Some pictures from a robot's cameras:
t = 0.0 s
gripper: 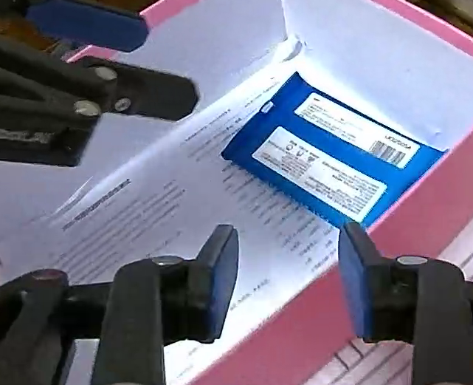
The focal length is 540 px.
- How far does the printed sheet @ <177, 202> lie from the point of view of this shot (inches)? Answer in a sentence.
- The distance between the lens and the printed sheet @ <177, 202> is 15.1 inches.
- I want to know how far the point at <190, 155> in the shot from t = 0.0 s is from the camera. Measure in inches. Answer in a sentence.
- The camera is separated from the point at <190, 155> in the shot from t = 0.0 s by 15.9 inches.
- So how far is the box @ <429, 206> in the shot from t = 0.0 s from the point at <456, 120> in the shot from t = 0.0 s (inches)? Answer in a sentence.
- The actual distance between the box @ <429, 206> in the shot from t = 0.0 s and the point at <456, 120> in the shot from t = 0.0 s is close to 3.4 inches.
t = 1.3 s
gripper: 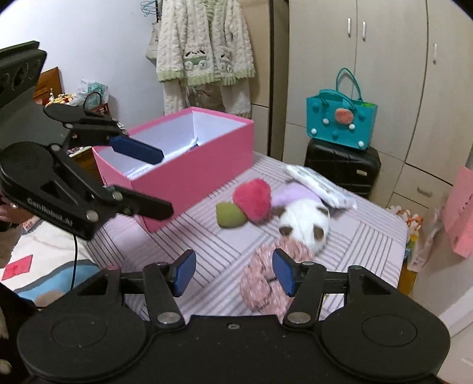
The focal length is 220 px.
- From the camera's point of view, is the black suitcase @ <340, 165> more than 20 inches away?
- yes
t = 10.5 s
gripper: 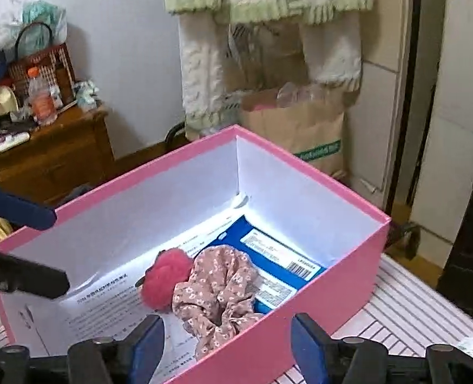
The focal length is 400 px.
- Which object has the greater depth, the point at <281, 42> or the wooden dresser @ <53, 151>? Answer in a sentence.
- Between the point at <281, 42> and the wooden dresser @ <53, 151>, the one lying at greater depth is the point at <281, 42>.
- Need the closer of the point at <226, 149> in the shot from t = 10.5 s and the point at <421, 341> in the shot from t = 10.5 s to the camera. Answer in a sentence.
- Comparing how far the point at <226, 149> in the shot from t = 10.5 s and the point at <421, 341> in the shot from t = 10.5 s are from the camera, the nearer is the point at <421, 341> in the shot from t = 10.5 s.
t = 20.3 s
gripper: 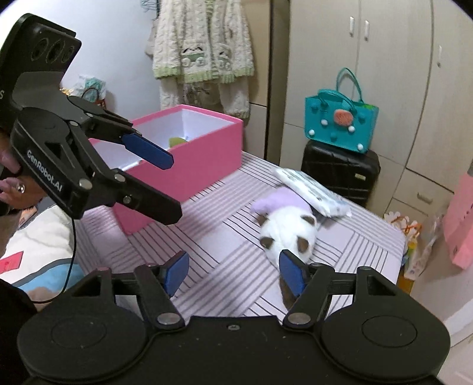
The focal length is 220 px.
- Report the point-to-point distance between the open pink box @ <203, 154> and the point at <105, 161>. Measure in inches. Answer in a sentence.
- The open pink box @ <203, 154> and the point at <105, 161> are 9.5 inches apart.
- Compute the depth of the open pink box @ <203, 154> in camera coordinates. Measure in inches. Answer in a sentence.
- The distance between the lens and the open pink box @ <203, 154> is 14.9 inches.
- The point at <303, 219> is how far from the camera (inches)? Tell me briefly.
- The camera depth at the point at <303, 219> is 10.4 inches.
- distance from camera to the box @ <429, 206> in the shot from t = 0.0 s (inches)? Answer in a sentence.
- The box @ <429, 206> in the shot from t = 0.0 s lies at roughly 10.0 inches from the camera.
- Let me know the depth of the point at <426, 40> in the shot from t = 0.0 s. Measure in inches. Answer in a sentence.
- The z-distance from the camera to the point at <426, 40> in the shot from t = 0.0 s is 11.5 inches.
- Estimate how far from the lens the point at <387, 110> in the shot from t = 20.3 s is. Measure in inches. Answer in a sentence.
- The camera is separated from the point at <387, 110> in the shot from t = 20.3 s by 30.2 inches.
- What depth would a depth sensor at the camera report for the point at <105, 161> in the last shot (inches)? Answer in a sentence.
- The range from the camera to the point at <105, 161> in the last shot is 16.9 inches.
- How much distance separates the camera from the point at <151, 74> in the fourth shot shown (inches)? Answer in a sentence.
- The z-distance from the camera to the point at <151, 74> in the fourth shot shown is 55.1 inches.
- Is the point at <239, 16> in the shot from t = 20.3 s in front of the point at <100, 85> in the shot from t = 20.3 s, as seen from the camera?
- yes
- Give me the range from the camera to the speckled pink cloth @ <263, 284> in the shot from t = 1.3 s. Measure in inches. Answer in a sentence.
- The speckled pink cloth @ <263, 284> in the shot from t = 1.3 s is at a depth of 9.6 inches.
